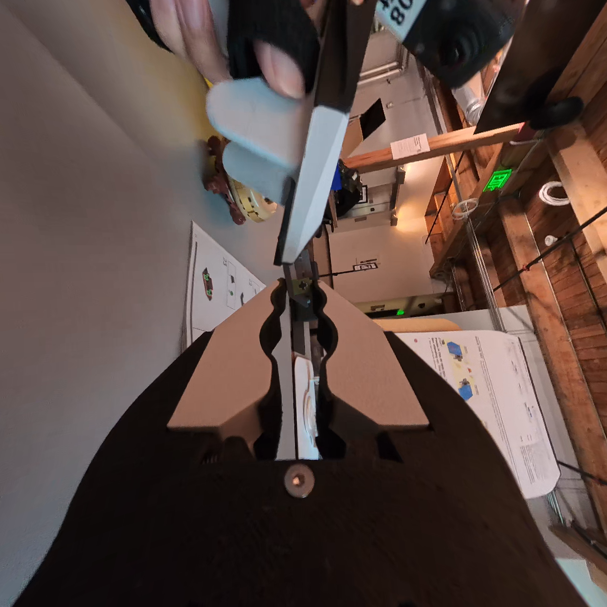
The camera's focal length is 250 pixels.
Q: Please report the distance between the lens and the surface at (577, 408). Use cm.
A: 316.3 cm.
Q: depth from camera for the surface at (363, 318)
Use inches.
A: 4.0 in.
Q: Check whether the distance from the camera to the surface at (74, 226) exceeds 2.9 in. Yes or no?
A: Yes.
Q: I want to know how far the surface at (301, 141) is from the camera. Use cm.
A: 11.1 cm.
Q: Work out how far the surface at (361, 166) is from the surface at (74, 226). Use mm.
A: 3794 mm.
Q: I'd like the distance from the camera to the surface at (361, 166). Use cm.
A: 337.2 cm.
